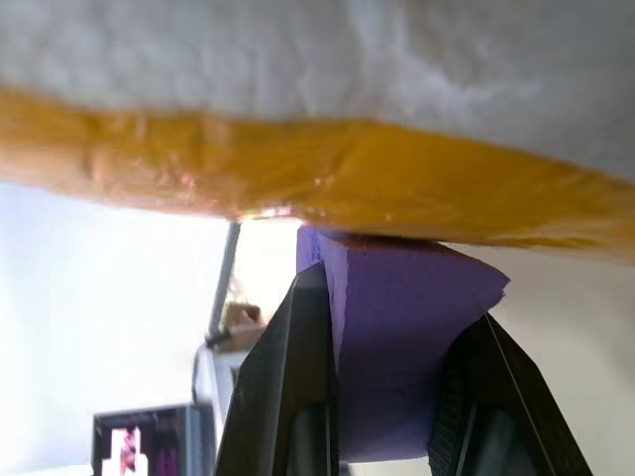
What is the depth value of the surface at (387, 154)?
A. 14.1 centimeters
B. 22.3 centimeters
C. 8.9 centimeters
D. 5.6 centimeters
D
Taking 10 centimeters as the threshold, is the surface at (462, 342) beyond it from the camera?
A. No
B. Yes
A
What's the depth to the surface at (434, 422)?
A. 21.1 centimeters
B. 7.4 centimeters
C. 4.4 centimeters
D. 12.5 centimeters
B
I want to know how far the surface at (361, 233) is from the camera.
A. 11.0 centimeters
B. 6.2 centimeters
B
